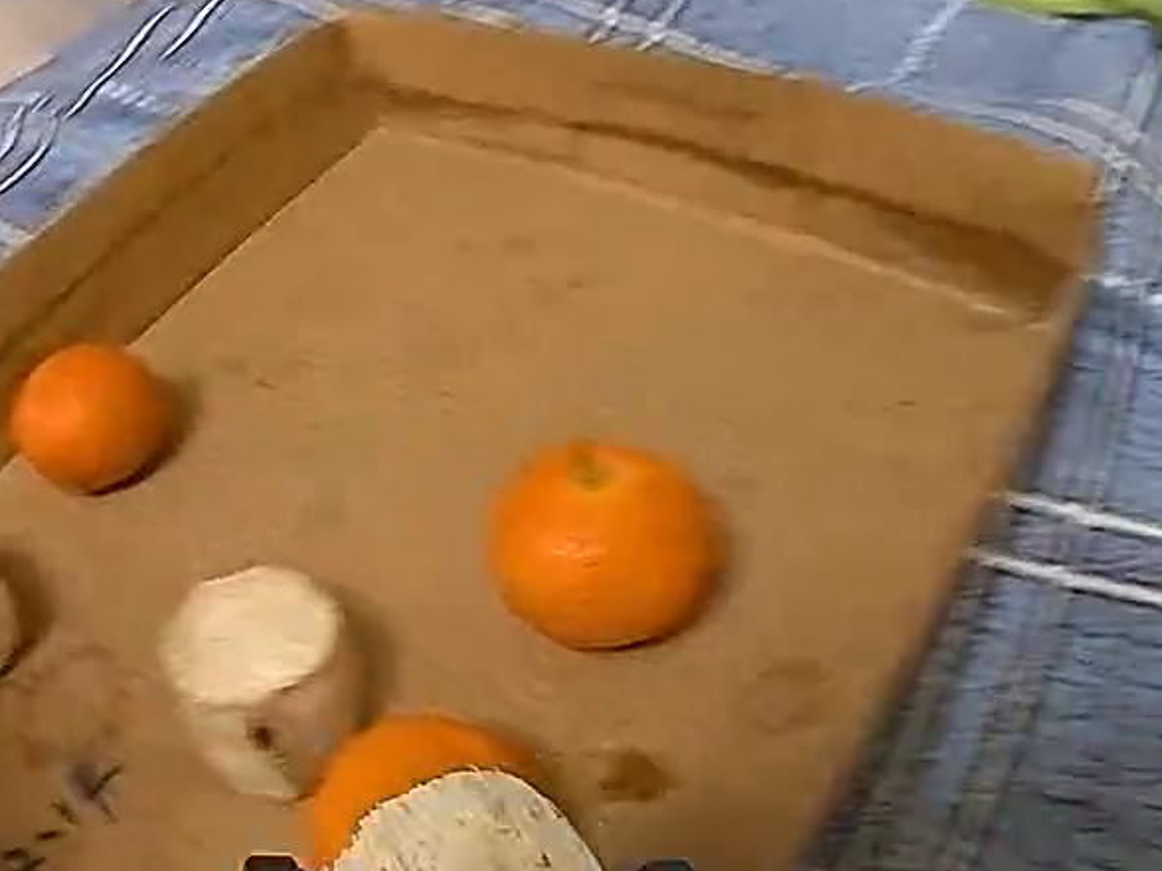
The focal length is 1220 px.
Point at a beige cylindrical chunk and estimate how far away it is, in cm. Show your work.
Position in the image: (257, 652)
Edge pixels: (185, 718), (355, 644)
Size in pixels = sqrt((355 - 185)**2 + (718 - 644)**2) = 185 px
Physical size ~ 3.0 cm
Depth = focal length * physical size / size in pixels = 1220 * 3.0 / 185 = 19.8 cm
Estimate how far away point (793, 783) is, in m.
0.185
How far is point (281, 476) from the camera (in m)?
0.247
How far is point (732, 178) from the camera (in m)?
0.265
